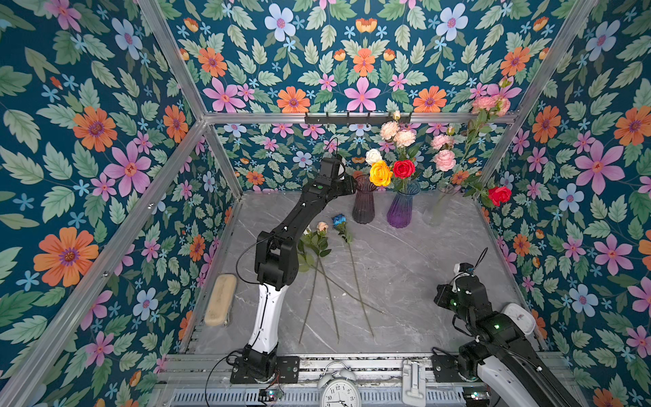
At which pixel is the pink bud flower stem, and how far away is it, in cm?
(498, 102), 85.8 cm
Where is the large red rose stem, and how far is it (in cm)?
(404, 169), 69.4 cm
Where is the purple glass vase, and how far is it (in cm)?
(400, 212), 102.0 cm
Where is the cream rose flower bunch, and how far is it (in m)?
(392, 130), 0.880 m
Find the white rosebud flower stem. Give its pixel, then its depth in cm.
(372, 155), 74.4 cm
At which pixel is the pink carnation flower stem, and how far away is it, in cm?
(445, 157), 87.4 cm
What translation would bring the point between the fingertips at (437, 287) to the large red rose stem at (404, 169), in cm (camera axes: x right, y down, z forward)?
-14.1, -36.7, -13.2
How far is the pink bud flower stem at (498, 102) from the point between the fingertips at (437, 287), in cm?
66.7
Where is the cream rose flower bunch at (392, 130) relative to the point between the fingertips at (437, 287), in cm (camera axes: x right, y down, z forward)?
-13.8, -53.8, 5.3
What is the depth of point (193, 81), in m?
0.855
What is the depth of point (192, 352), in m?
0.799
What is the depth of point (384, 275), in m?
0.949
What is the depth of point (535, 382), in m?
0.484
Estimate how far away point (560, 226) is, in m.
0.790
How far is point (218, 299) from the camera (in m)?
0.849
